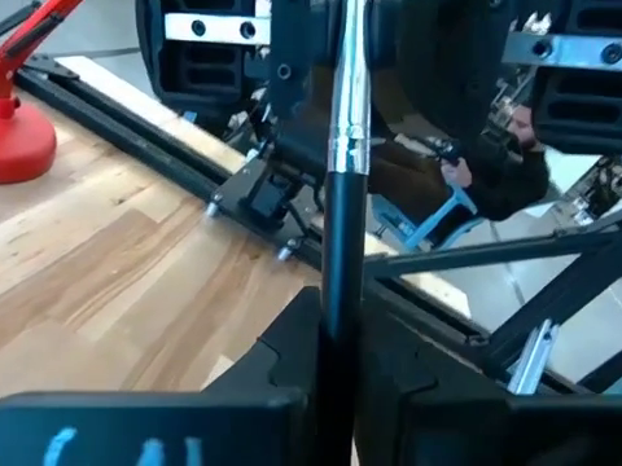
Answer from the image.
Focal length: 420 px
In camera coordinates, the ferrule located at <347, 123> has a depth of 3.4 in.
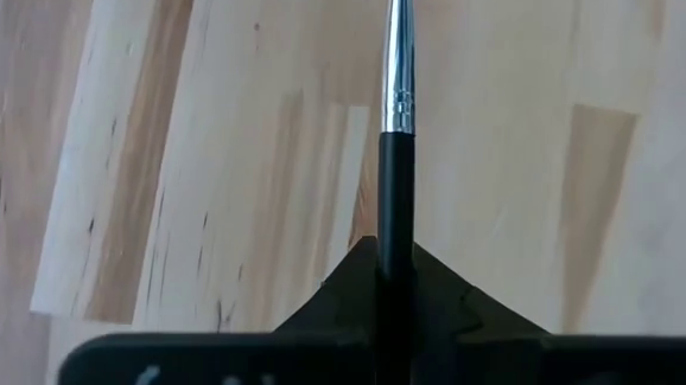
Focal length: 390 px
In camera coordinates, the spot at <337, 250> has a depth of 6.9 in.
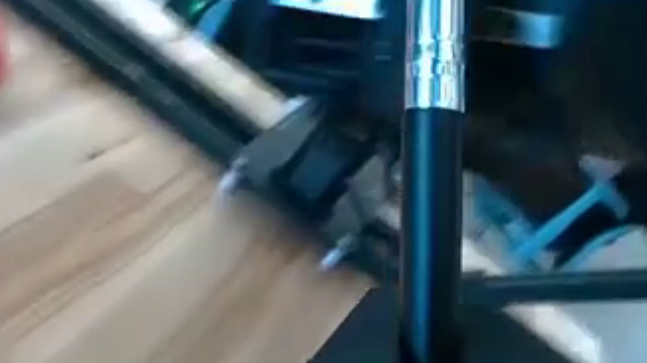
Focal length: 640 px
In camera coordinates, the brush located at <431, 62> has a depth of 3.6 in.
